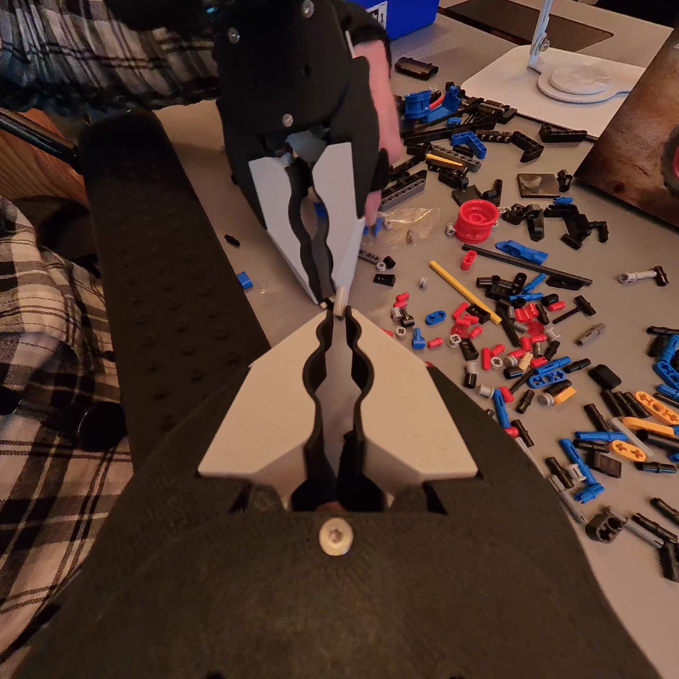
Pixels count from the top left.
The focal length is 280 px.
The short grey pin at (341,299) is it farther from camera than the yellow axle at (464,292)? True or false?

False

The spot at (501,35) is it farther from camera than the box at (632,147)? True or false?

True

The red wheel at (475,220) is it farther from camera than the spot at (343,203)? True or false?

True

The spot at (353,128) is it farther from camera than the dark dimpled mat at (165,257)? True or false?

False

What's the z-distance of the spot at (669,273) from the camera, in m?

0.216 m

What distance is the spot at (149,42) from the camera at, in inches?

8.3 in

